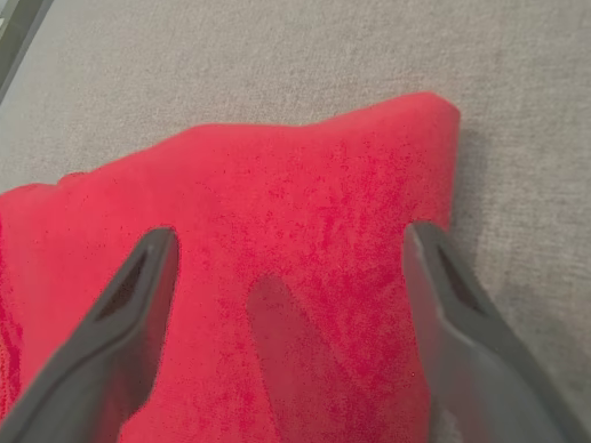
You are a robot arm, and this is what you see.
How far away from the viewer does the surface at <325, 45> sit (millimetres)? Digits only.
209
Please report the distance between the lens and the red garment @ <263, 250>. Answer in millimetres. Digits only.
138
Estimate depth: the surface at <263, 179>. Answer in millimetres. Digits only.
142
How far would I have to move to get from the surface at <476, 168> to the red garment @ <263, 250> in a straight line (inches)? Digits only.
2.3
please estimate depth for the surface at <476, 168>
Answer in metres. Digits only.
0.146
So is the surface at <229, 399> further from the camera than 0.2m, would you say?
Nope
